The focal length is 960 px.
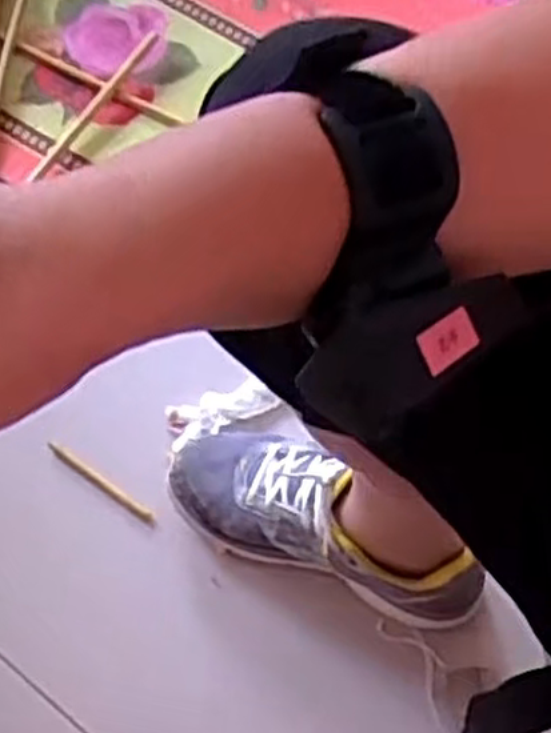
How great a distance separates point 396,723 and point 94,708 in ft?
0.737

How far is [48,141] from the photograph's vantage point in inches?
35.62

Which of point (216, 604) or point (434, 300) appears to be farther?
point (216, 604)

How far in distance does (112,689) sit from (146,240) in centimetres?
54.9

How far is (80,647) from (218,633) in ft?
0.346

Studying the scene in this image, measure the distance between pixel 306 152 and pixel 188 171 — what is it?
34 millimetres

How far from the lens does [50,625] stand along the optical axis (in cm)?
71.6

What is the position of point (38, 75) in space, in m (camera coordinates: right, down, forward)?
(-0.223, -0.271, 0.923)

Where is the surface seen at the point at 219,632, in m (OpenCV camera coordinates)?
(-0.043, 0.206, 0.723)

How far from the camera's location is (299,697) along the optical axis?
69.8 cm

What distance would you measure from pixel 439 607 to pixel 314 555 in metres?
0.099

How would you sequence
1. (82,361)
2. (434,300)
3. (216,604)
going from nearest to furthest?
(82,361)
(434,300)
(216,604)

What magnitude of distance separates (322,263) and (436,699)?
0.520 metres

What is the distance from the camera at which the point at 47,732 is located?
673 millimetres

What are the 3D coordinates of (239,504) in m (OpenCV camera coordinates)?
(-0.027, 0.103, 0.708)

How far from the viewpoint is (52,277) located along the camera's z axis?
0.211 metres

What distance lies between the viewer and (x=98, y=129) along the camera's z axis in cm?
90.1

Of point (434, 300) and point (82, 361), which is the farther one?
point (434, 300)

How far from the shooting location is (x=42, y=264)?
0.688 ft

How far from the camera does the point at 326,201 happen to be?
0.257 metres

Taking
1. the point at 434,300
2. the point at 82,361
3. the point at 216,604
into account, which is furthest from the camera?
the point at 216,604

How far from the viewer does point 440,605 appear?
2.273 ft
